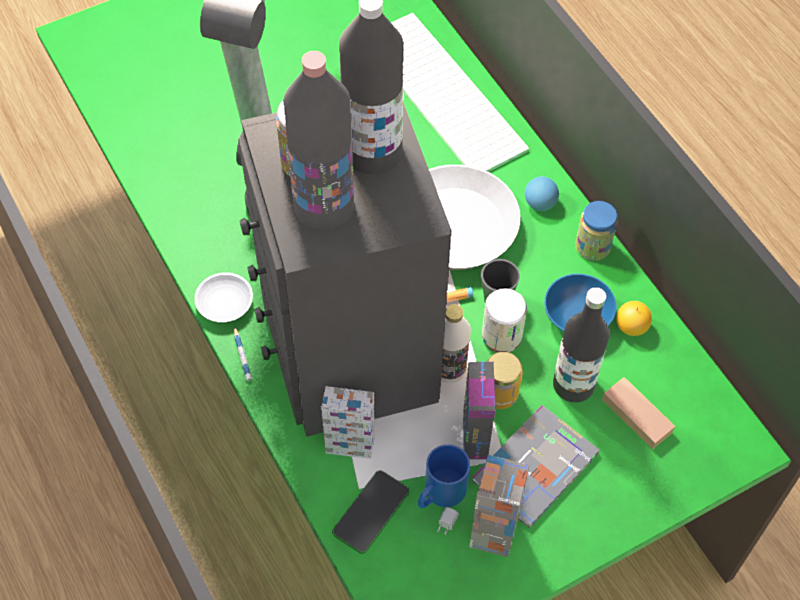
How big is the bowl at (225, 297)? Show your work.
Real span ~ 10.3 cm
Edge pixels: (195, 297), (251, 297)
Span in the image = 251 - 195 = 56 px
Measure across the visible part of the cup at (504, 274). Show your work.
Real span ~ 7.4 cm
Edge pixels: (482, 284), (517, 269)
Span in the image = sqrt((517 - 482)**2 + (284 - 269)**2) = 38 px
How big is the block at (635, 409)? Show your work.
Real span ~ 12.8 cm
Edge pixels: (612, 386), (664, 438)
Span in the image = sqrt((664 - 612)**2 + (438 - 386)**2) = 74 px
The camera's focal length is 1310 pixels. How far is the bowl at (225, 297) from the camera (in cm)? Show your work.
Depth = focal length * real span / span in the image = 1310 * 10.3 / 56 = 240.9 cm
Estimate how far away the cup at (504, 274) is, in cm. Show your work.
Depth = focal length * real span / span in the image = 1310 * 7.4 / 38 = 255.1 cm
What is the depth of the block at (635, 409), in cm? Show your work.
Depth = focal length * real span / span in the image = 1310 * 12.8 / 74 = 226.6 cm
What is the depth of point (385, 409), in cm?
229.8
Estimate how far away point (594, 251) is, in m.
2.468
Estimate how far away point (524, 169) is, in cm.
261.4
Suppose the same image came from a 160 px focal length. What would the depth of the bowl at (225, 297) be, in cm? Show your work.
Depth = focal length * real span / span in the image = 160 * 10.3 / 56 = 29.4 cm
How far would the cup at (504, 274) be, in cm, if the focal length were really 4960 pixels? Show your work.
Depth = focal length * real span / span in the image = 4960 * 7.4 / 38 = 965.9 cm
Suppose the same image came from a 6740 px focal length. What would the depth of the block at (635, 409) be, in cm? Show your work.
Depth = focal length * real span / span in the image = 6740 * 12.8 / 74 = 1165.8 cm
